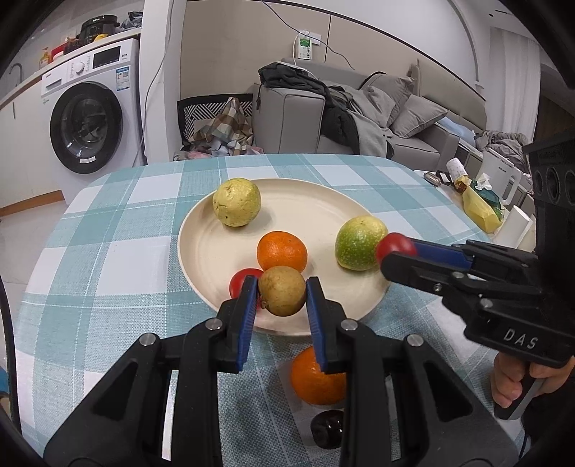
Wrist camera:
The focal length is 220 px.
real distance the checked tablecloth @ <107, 259> to the green fruit @ <359, 242>: 24.7 cm.
the orange @ <282, 251> depth from viewpoint: 16.9 cm.
the checked tablecloth @ <107, 259> camera distance: 17.6 cm.
the surface at <430, 250> distance from viewpoint: 12.8 cm.
the brownish round fruit @ <282, 290>–the cream plate @ <323, 200> distance: 17.8 cm.
sensor-to-yellow fruit @ <237, 202> distance: 20.5 cm.
